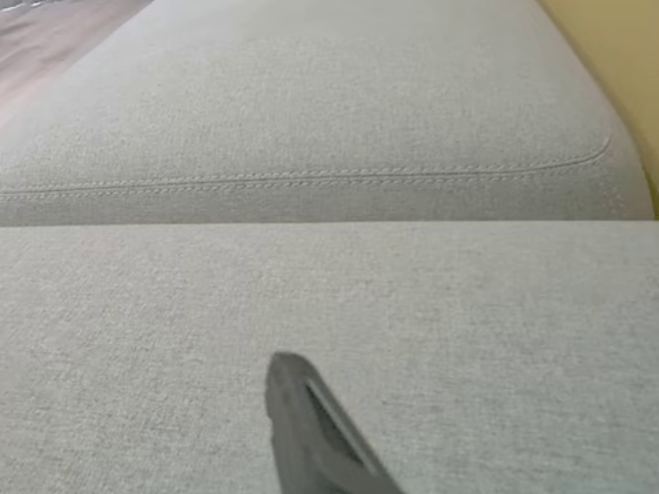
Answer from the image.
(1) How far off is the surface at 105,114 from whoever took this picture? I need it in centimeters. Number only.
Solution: 58.5
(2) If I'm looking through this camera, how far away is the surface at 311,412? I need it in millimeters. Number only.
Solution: 95
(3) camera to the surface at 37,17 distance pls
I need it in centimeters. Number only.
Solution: 328.7
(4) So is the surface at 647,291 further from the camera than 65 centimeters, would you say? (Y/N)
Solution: N
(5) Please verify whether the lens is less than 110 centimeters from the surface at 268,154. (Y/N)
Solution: Y
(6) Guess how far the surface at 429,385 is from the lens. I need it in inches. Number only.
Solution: 9.1
